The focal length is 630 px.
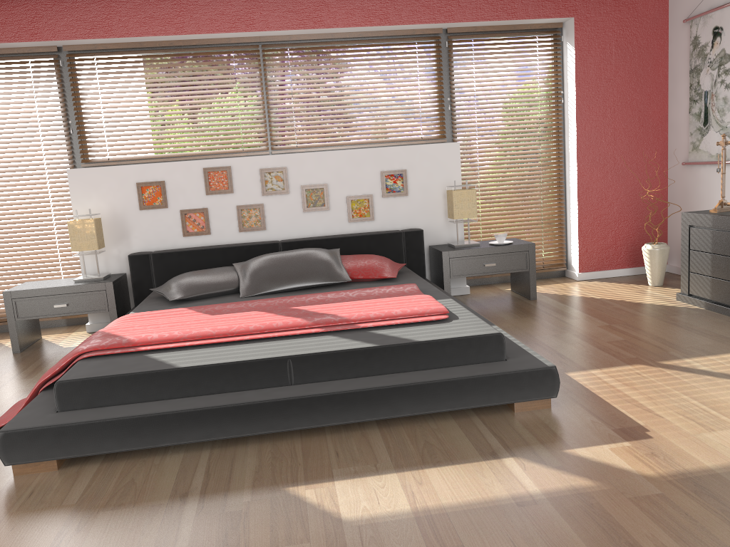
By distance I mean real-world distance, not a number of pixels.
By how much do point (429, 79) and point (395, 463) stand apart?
360cm

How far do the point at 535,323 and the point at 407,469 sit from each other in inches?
82.1

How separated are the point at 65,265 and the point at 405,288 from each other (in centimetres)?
282

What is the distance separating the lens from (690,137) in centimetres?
491

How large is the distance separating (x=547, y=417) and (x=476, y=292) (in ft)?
8.49

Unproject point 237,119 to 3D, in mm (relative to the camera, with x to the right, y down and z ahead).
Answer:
(-989, -1193, 4885)

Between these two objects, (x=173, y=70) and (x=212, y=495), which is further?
(x=173, y=70)

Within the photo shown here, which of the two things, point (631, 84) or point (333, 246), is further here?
point (631, 84)

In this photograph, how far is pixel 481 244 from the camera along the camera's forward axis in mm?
4755

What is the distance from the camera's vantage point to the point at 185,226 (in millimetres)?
4682

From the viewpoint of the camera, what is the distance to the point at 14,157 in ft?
15.4

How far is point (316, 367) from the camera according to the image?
103 inches

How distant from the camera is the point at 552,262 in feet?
17.8

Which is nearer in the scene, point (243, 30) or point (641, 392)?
point (641, 392)

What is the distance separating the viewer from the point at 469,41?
16.5 ft

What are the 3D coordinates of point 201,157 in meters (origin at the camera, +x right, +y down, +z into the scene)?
(-1.26, -0.89, 4.88)

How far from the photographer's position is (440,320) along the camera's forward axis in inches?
118

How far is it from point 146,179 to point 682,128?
4.16 m

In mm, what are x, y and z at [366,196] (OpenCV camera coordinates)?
(8, -592, 4835)

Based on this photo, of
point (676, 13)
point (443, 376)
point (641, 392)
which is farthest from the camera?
point (676, 13)

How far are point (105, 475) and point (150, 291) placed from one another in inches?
93.4

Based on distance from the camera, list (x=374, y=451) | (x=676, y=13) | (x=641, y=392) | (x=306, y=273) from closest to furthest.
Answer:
(x=374, y=451) → (x=641, y=392) → (x=306, y=273) → (x=676, y=13)

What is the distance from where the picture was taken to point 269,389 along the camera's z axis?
2.58m
